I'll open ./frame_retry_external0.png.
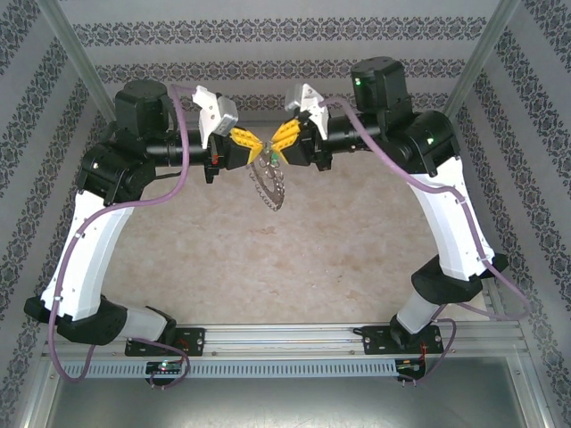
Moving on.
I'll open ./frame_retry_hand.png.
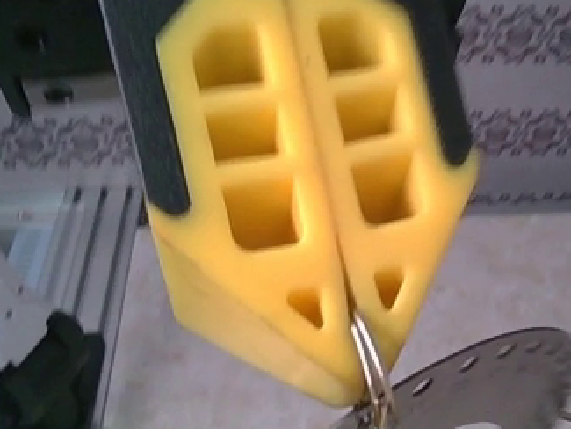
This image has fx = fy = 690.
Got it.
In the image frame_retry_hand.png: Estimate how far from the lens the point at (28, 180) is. around 33.4 inches
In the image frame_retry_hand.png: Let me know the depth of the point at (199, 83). around 4.2 inches
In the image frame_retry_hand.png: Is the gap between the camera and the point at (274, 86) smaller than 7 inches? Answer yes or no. yes
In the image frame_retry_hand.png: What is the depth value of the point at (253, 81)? around 4.4 inches
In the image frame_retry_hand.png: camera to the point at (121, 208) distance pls around 33.1 inches
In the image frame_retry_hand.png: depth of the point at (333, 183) around 4.0 inches
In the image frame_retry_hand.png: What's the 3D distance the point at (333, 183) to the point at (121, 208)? around 30.0 inches
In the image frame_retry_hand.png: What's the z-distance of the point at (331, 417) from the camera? around 24.8 inches
